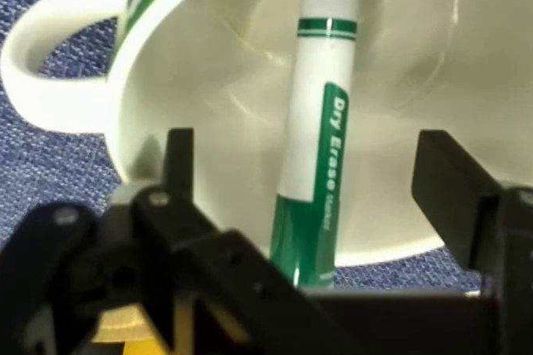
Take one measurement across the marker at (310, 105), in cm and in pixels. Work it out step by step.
Actual size ~ 1.7 cm
Endpoints: (289, 104), (348, 109)
Apparent size = sqrt((348 - 289)**2 + (109 - 104)**2) = 59 px
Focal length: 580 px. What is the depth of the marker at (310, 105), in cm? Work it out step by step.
Depth = focal length * actual size / apparent size = 580 * 1.7 / 59 = 16.7 cm
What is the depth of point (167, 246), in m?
0.102
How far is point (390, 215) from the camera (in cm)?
18.3
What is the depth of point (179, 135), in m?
0.154
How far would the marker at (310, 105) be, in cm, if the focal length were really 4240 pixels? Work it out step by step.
Depth = focal length * actual size / apparent size = 4240 * 1.7 / 59 = 122.2 cm
